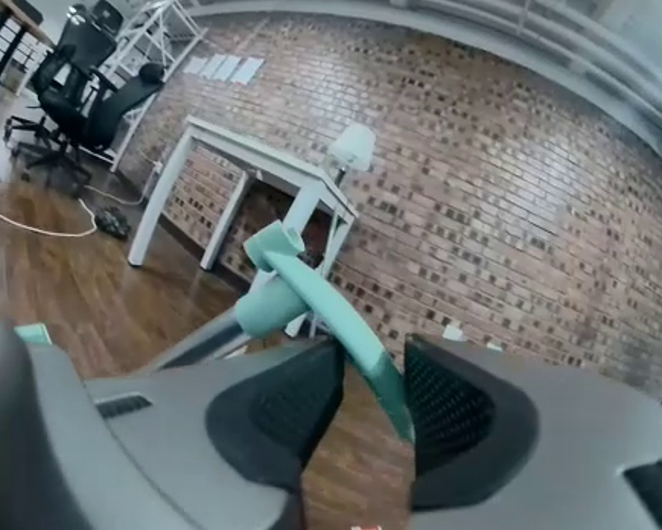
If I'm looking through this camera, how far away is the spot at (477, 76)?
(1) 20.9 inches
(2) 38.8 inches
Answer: (2) 38.8 inches
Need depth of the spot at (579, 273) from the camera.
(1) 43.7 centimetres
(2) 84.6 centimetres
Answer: (2) 84.6 centimetres
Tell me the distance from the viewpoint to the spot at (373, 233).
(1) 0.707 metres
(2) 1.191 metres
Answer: (2) 1.191 metres
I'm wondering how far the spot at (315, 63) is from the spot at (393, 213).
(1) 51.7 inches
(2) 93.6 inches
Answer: (1) 51.7 inches
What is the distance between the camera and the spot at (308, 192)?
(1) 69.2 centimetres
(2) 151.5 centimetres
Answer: (1) 69.2 centimetres
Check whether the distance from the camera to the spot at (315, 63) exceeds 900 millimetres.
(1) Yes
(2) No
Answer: (1) Yes
